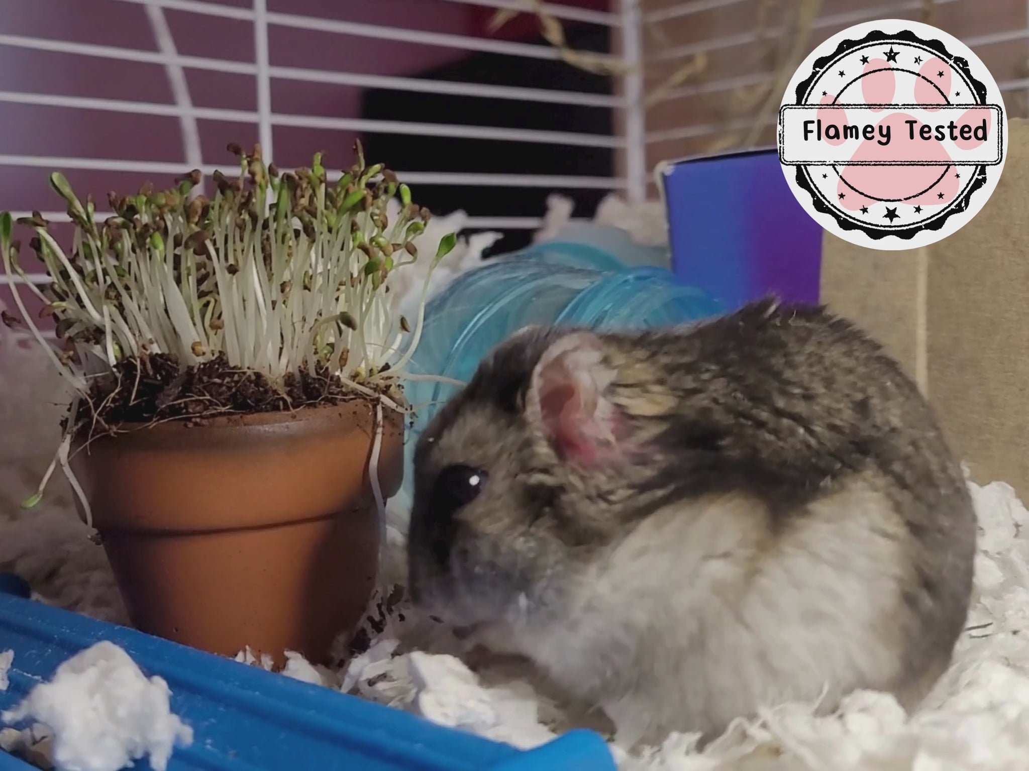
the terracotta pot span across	0.039 meters
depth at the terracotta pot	0.225 meters
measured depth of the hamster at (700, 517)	0.216 meters
